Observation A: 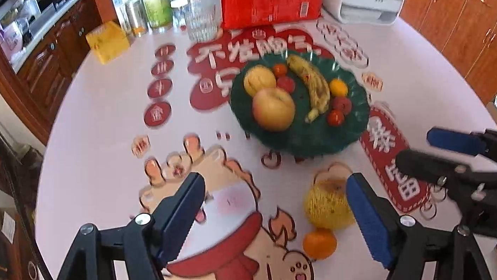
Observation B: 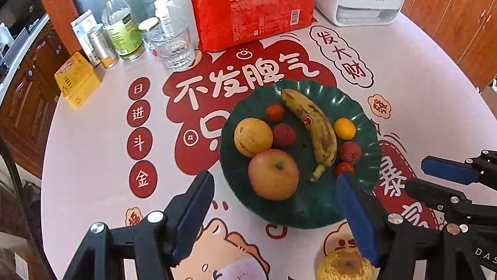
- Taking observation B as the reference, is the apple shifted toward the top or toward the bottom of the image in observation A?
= toward the top
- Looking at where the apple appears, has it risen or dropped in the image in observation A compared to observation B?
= risen
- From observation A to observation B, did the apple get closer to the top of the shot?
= no
